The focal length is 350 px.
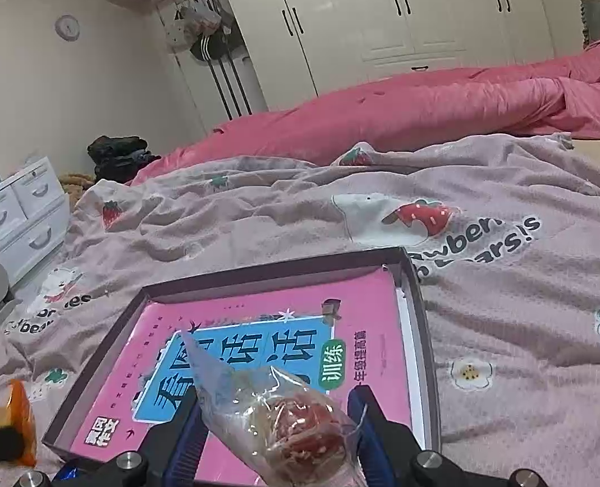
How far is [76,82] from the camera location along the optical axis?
1862mm

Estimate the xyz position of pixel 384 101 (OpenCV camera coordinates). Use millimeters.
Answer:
(195, -335, 740)

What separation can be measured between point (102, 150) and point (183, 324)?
82.39 inches

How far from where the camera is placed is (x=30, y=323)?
0.404 metres

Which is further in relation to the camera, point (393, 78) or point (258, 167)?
point (393, 78)

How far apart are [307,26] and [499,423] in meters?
2.661

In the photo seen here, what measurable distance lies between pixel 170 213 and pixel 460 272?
499 millimetres

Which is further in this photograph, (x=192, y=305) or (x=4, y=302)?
(x=4, y=302)

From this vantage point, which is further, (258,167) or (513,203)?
(258,167)

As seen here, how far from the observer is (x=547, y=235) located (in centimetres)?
27.6

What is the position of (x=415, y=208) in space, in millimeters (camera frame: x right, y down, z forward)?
(126, -41, 366)

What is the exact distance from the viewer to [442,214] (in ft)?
1.116

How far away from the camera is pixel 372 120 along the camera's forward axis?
0.677 meters

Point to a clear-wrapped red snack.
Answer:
(299, 437)

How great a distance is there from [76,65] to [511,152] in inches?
103.36

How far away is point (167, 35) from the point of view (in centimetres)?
277.0

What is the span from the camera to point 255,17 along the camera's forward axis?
7.178 feet

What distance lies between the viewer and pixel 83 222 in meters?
0.687
